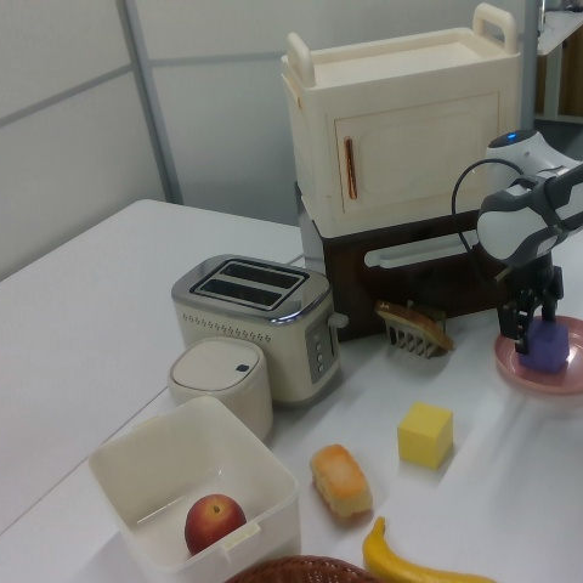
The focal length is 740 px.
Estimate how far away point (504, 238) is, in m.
0.93
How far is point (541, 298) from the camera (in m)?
1.16
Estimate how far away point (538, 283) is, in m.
1.11
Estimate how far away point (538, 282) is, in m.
1.11
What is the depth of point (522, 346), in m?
1.17
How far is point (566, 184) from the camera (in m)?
0.83
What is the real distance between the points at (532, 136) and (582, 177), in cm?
21.2
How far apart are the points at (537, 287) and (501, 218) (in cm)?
22.3
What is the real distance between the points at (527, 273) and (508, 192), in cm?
19.4
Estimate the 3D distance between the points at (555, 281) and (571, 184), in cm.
38.6
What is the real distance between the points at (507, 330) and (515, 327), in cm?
2.5
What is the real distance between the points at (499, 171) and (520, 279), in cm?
17.8
